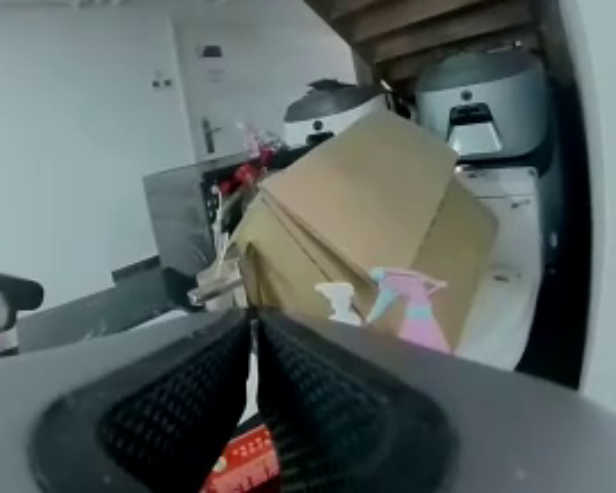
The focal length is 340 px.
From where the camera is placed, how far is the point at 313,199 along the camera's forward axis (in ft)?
1.853

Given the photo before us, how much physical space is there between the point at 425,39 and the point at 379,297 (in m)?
2.359

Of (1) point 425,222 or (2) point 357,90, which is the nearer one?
(1) point 425,222

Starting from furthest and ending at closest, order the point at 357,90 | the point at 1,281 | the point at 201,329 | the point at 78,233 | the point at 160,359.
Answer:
the point at 78,233
the point at 357,90
the point at 1,281
the point at 201,329
the point at 160,359

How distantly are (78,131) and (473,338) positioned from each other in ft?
8.833

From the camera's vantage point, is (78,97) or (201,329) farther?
(78,97)

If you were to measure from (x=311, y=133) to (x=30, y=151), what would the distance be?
2.029 m

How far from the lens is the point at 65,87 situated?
1.976 meters

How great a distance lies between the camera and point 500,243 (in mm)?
974

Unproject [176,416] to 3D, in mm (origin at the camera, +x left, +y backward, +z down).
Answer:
(30, -82, 43)

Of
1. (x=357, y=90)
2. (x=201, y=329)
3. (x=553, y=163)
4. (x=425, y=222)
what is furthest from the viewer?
(x=357, y=90)

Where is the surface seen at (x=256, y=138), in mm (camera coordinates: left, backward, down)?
(198, -1281, -417)

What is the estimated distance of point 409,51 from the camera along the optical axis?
7.280 ft

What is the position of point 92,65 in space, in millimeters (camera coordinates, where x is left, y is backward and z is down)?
(1691, -2073, -1329)

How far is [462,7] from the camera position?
174.4 centimetres

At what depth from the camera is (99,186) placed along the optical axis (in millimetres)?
2332

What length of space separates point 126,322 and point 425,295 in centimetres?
71.8

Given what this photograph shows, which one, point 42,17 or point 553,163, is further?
point 42,17

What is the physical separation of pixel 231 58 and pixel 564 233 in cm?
303.1

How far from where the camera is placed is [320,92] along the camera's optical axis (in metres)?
1.567

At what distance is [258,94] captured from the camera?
127.09 inches

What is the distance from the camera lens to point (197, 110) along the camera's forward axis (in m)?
2.794

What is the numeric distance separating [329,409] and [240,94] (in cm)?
341.4
